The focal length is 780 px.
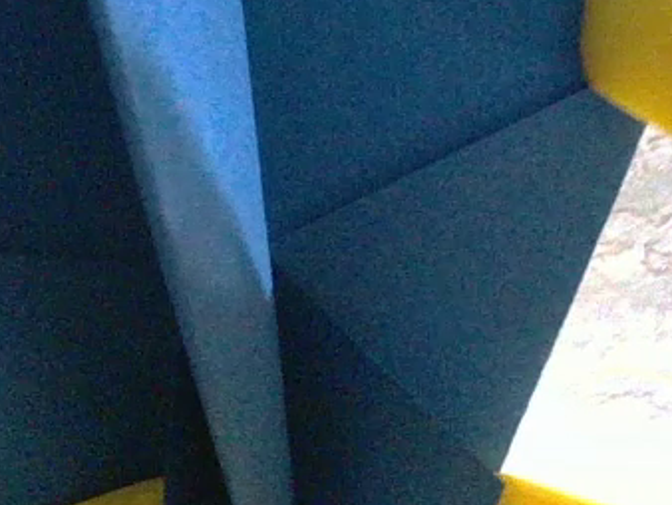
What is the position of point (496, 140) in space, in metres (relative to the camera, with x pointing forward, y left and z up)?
(0.091, -0.019, 0.013)

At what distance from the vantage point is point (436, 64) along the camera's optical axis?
8.9 cm

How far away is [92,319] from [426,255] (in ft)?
0.13

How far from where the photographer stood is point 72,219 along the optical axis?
0.287ft

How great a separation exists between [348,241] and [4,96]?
0.04m

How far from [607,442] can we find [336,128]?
0.08 meters

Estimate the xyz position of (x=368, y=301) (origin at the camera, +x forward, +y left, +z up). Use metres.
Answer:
(0.091, -0.004, -0.006)

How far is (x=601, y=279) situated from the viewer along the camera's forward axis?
0.422 ft

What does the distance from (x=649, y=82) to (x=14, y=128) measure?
66mm

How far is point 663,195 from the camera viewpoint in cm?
13.0

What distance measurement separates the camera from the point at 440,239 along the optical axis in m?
0.09

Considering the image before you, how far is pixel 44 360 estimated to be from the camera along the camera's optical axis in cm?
8.8

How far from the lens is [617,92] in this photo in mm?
79

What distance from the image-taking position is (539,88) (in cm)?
9.0

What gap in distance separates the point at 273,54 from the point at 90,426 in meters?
0.05

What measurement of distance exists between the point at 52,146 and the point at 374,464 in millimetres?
50

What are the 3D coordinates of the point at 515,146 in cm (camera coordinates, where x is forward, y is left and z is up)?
(9.1, -2.1, 1.2)

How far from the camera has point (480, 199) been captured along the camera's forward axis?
0.09 m
